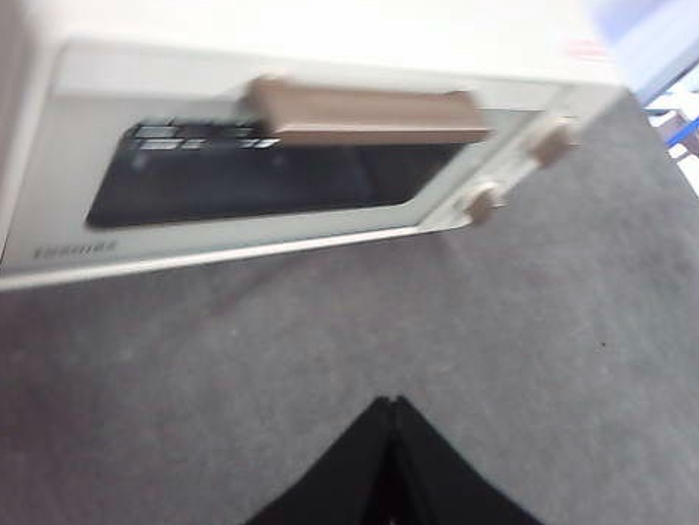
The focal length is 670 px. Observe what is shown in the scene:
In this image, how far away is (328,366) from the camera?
1.506 feet

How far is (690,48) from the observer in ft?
5.056

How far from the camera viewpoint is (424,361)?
503 mm

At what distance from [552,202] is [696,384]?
0.780 ft

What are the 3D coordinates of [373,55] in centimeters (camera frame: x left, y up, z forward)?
(-1.1, 9.1, 30.1)

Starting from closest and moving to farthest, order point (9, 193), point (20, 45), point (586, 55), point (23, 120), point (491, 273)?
point (20, 45)
point (23, 120)
point (9, 193)
point (586, 55)
point (491, 273)

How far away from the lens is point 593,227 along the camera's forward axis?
72.0 cm

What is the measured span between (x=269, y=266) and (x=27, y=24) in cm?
27.0

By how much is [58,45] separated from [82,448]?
0.219 m

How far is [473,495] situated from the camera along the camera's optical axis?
8.9cm

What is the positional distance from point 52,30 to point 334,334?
29.4 cm

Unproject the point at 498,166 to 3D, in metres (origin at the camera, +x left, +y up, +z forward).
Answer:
(-0.104, 0.067, 0.471)

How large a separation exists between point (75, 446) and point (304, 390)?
5.51 inches

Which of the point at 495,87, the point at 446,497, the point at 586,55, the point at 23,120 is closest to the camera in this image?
the point at 446,497

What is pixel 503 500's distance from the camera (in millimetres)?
86

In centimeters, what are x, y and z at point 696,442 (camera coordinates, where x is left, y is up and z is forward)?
(-32.9, -17.1, 62.3)

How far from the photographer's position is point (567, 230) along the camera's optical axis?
69.1 centimetres

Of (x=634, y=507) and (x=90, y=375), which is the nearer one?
(x=90, y=375)

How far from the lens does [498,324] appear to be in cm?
56.5

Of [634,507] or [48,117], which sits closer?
[48,117]

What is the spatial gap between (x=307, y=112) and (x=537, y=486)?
353 mm

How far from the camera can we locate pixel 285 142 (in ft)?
0.912

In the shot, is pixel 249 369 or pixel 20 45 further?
pixel 249 369
